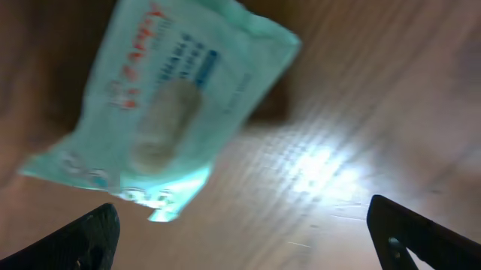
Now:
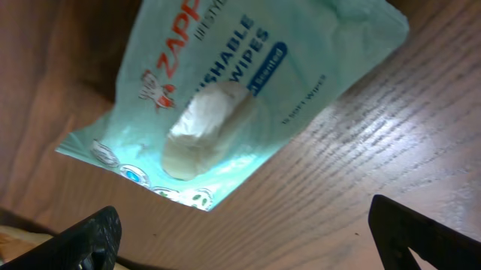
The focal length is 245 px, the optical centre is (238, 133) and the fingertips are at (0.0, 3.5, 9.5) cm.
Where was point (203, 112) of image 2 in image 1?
[163, 104]
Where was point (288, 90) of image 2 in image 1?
[224, 84]
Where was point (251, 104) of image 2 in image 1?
[198, 95]
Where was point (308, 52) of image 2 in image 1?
[233, 57]
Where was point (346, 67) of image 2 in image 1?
[264, 68]
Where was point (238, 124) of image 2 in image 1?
[191, 113]
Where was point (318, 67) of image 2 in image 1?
[243, 67]
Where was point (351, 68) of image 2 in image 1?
[267, 69]
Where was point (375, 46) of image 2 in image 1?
[280, 54]
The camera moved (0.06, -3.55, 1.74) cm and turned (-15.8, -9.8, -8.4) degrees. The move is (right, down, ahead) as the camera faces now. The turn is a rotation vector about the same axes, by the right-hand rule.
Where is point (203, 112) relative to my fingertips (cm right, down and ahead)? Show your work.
In image 1: (163, 104)
Lens distortion: small
With the camera's turn undone = (163, 104) rotated by (15.8, 9.8, 8.4) degrees = (213, 25)
Shift in y = 25 - 112 = -87 px
Pixels from centre = 25 - 133 = -108 px
Depth = (focal length × move down - pixels from centre × move ahead) / shift = (245 × (-3.55) - (-108) × 1.74) / (-87) = (-869.75 - (-187.92)) / (-87) = -681.83 / (-87) = 7.8 cm
Right of the camera = (x - centre x) × depth / focal length = (203 - 238) × 7.8 / 245 = -1.1 cm
Down from the camera = (y - centre y) × depth / focal length = (112 - 133) × 7.8 / 245 = -0.7 cm
From the fingertips = (right, down, depth) - fingertips = (-1.1, -0.7, 7.8) - (0.0, 3.5, 9.5) = (-1.1, -4.2, -1.7) cm
Between the fingers? no
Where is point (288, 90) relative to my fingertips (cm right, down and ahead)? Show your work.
In image 1: (224, 84)
Lens distortion: small
With the camera's turn undone = (224, 84) rotated by (15.8, 9.8, 8.4) degrees = (280, 8)
Shift in y = 8 - 90 = -82 px
Pixels from centre = 8 - 133 = -125 px
Depth = (focal length × move down - pixels from centre × move ahead) / shift = (245 × (-3.55) - (-125) × 1.74) / (-82) = (-869.75 - (-217.5)) / (-82) = -652.25 / (-82) = 8.0 cm
Right of the camera = (x - centre x) × depth / focal length = (288 - 238) × 8.0 / 245 = 1.6 cm
Down from the camera = (y - centre y) × depth / focal length = (90 - 133) × 8.0 / 245 = -1.4 cm
From the fingertips = (right, down, depth) - fingertips = (1.6, -1.4, 8.0) - (0.0, 3.5, 9.5) = (1.6, -4.9, -1.5) cm
Between the fingers? no
